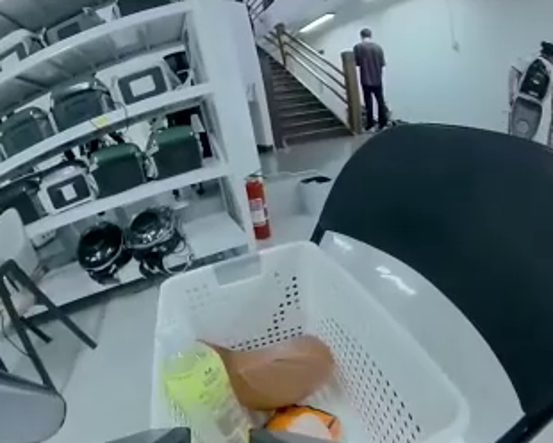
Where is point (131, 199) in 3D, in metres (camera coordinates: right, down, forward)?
(-0.763, -0.150, 1.337)

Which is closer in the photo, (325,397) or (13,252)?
(325,397)

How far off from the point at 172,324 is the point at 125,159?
1285mm

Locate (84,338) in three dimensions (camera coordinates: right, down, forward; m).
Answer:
(-0.943, 0.540, 1.026)

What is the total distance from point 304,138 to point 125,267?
11.286 feet

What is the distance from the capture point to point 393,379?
0.266 meters

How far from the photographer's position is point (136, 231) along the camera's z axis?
149.7cm

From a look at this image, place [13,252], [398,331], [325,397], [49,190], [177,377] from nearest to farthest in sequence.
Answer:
1. [177,377]
2. [398,331]
3. [325,397]
4. [13,252]
5. [49,190]

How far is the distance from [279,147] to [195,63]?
2467 millimetres

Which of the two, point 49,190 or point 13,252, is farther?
point 49,190

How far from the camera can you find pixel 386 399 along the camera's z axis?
278mm

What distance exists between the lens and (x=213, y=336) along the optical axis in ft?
1.448

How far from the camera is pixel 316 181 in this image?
2.209 meters

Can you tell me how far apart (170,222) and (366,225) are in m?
1.374

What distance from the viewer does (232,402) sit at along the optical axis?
0.765 ft

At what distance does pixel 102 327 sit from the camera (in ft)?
3.979

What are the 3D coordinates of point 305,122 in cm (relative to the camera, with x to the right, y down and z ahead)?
(48.6, -157.5, 443.9)

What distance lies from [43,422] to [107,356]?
51.64 inches

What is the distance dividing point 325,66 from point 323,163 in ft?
8.332

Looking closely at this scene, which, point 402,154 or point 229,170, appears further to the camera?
point 229,170

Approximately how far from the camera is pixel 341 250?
1.562ft

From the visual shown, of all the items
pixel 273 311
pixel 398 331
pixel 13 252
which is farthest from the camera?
pixel 13 252

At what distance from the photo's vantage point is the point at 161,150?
1.360m
